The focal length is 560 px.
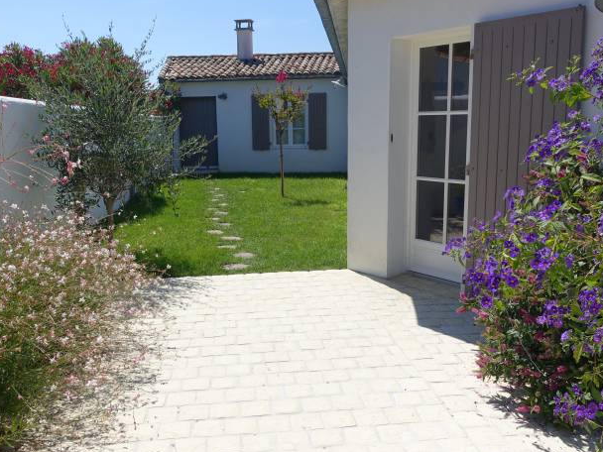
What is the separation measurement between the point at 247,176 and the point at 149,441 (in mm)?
13869

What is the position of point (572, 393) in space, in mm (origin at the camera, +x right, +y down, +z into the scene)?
(1313, 810, 2808)

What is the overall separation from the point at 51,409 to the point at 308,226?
621cm

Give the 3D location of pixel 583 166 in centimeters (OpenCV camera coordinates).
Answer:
(164, -35, 336)

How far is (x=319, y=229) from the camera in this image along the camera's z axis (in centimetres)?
895

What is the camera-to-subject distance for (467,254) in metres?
3.63

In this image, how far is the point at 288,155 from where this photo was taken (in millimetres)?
17647

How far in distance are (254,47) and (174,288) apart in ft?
47.6

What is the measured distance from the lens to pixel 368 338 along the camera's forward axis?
454cm

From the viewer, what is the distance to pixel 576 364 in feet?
10.4

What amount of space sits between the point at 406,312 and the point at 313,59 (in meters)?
14.8

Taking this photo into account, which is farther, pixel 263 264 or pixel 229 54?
pixel 229 54

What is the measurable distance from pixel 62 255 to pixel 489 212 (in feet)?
11.5

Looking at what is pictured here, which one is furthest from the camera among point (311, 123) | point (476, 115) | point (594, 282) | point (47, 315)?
point (311, 123)

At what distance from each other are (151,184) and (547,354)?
4816mm

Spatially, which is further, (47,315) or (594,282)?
(47,315)

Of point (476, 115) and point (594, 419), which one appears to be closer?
point (594, 419)

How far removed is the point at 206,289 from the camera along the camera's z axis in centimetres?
594

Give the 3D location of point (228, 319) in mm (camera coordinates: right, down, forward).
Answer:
(-654, 837, 5020)

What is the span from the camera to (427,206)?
19.7 ft

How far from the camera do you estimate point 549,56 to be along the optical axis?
4.39 metres

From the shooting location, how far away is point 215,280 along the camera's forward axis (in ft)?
20.7

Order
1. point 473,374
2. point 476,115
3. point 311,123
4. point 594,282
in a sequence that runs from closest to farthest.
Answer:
point 594,282
point 473,374
point 476,115
point 311,123
